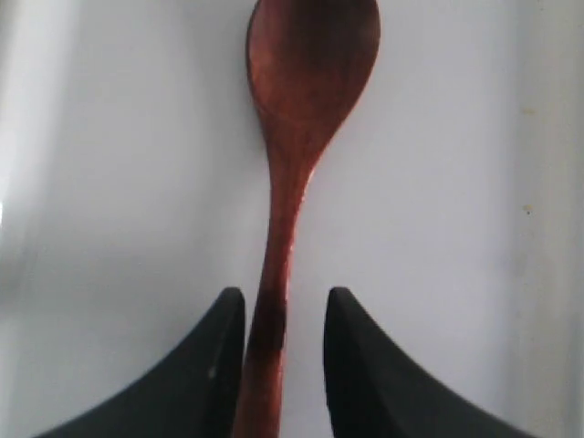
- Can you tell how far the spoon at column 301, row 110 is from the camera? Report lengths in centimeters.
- 13.5 centimeters.
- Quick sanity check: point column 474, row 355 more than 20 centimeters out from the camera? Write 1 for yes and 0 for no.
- 0
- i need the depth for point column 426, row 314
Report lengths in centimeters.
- Its depth is about 15.0 centimeters.
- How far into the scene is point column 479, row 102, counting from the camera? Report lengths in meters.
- Close to 0.160 meters.
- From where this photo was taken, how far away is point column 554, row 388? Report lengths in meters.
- The depth is 0.148 meters.
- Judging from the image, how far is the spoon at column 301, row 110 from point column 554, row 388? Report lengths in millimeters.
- 121 millimeters or so.
